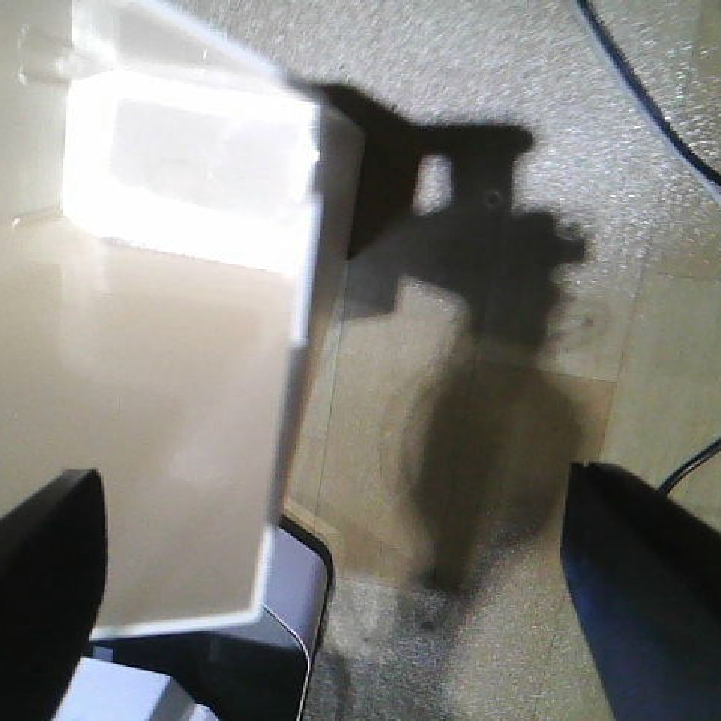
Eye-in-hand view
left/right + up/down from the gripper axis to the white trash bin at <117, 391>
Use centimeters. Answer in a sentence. Aligning the claw with the white trash bin at <117, 391> in the gripper frame takes 11.3 centimeters to the left and 9.0 centimeters down.
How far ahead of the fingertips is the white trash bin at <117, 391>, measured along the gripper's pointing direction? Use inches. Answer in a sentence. Depth-wise, along the approach, the white trash bin at <117, 391> lies in front of the fingers by 9.5 inches.
